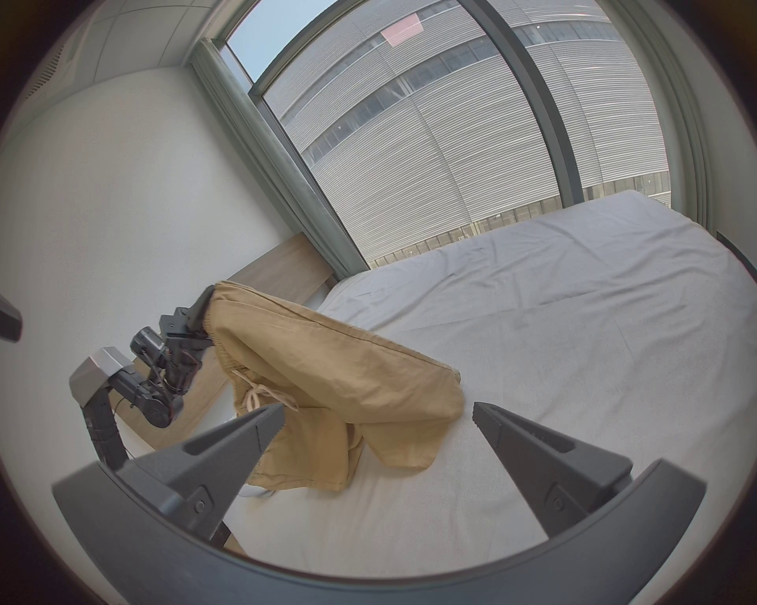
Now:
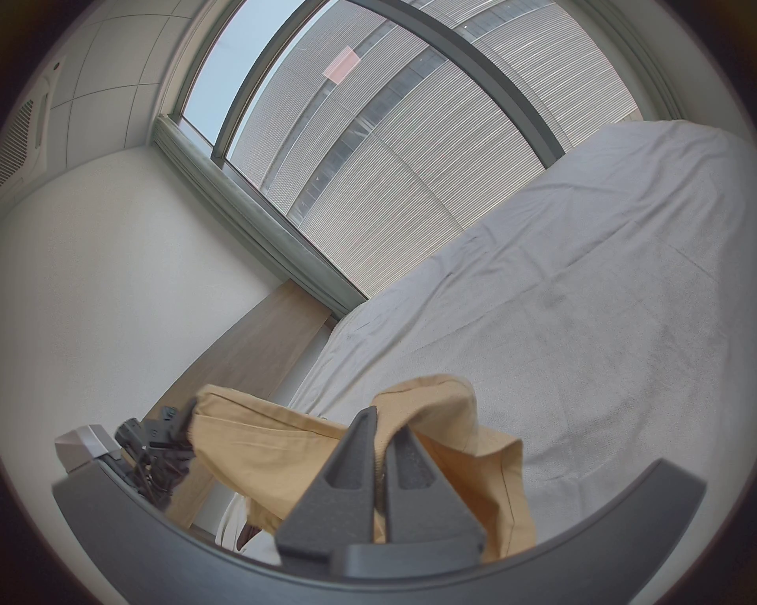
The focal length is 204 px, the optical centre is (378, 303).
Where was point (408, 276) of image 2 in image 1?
[413, 260]
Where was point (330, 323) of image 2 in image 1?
[330, 282]
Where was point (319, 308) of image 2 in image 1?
[323, 266]
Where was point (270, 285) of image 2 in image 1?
[281, 233]
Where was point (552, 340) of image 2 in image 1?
[509, 350]
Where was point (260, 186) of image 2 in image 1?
[293, 134]
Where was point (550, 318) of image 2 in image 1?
[513, 336]
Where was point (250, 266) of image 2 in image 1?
[266, 211]
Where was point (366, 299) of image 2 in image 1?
[366, 265]
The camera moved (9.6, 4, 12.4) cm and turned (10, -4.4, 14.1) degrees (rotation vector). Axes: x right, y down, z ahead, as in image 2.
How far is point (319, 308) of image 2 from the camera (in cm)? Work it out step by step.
Match in image 1: (323, 266)
Lens distortion: small
Corrected for the turn = (323, 266) rotated by (-10, 4.4, -14.1) degrees = (337, 314)
Parallax in x = 337 − 319 = 18 px
Pixels from centre = 337 − 378 = -41 px
Depth = (focal length × move right − pixels from centre × move ahead) ÷ parallax = (204 × 9.6 − (-41) × 12.4) ÷ 18 = (1958.4 − (-508.4)) ÷ 18 = 2466.8 ÷ 18 = 137.0 cm
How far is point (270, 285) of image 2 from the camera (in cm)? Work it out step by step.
Match in image 1: (281, 233)
Lens distortion: too large to triangulate
Depth ≈ 133.5 cm
